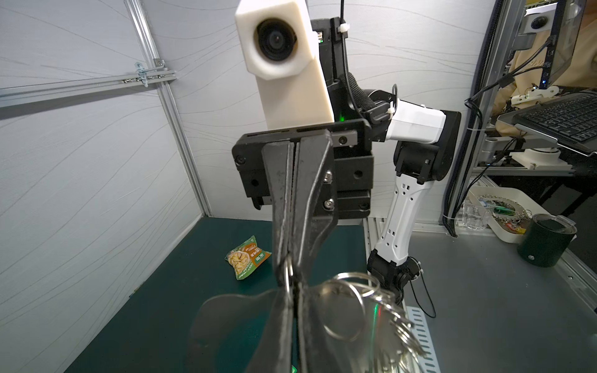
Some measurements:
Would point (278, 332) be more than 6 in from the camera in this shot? No.
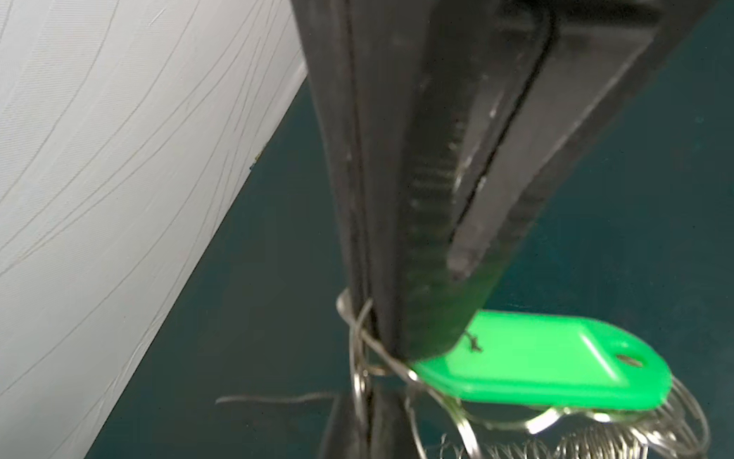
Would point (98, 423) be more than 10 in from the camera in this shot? Yes.
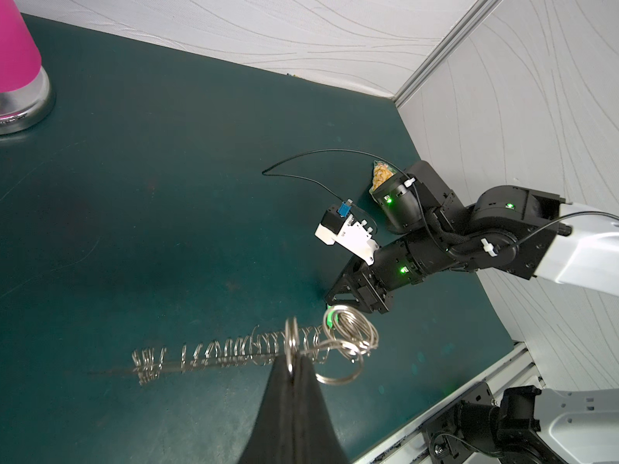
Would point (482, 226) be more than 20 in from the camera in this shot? No.
